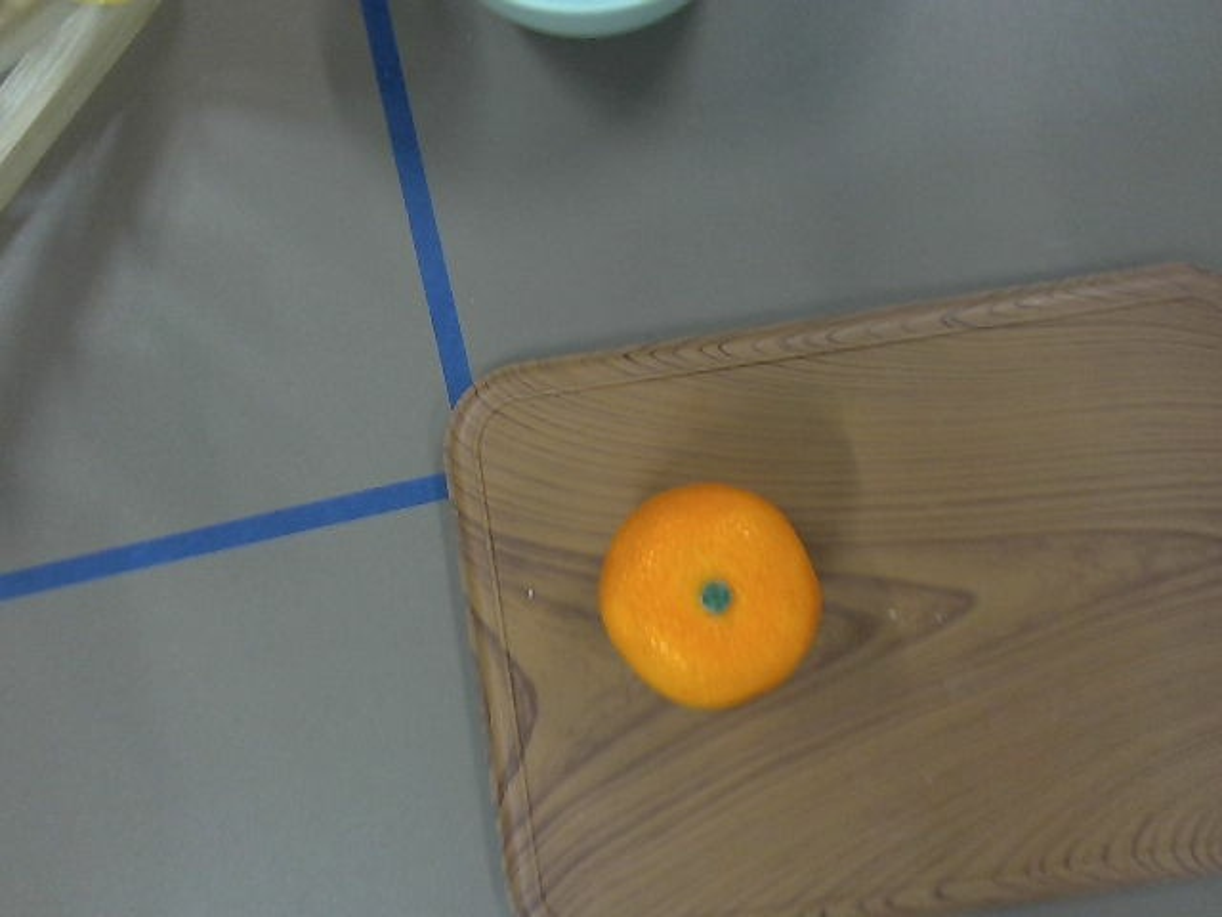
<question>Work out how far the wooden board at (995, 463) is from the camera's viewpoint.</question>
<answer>about 32.2 centimetres</answer>
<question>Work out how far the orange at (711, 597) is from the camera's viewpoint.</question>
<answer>about 27.2 centimetres</answer>
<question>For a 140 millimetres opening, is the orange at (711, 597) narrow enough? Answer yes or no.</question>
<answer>yes</answer>
